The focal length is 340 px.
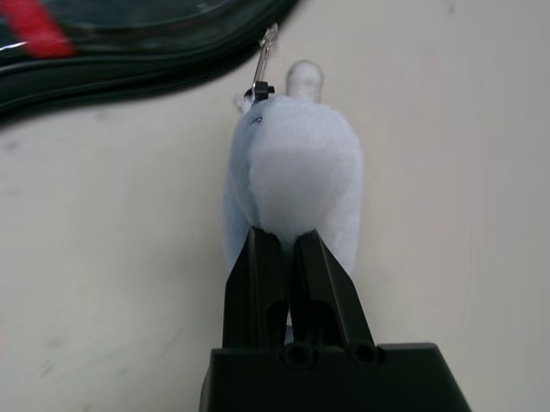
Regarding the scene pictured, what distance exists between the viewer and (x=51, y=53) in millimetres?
155

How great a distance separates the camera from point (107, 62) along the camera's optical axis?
0.531 ft

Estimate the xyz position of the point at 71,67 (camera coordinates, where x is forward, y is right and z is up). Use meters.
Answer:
(0.158, -0.094, 0.066)

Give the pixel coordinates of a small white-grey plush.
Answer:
[296, 167]

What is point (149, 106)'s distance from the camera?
171 mm

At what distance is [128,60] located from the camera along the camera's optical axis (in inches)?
6.46

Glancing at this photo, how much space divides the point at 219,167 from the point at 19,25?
11.0cm

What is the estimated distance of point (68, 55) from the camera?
6.19 inches

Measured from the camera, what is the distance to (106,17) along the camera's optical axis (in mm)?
160

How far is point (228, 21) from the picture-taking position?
0.562 feet

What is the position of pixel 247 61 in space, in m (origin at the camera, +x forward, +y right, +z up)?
(0.181, -0.012, 0.078)

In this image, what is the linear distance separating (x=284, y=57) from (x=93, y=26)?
9.3cm

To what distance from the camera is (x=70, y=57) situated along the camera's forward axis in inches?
6.21

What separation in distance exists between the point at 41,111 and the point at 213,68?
0.281 ft
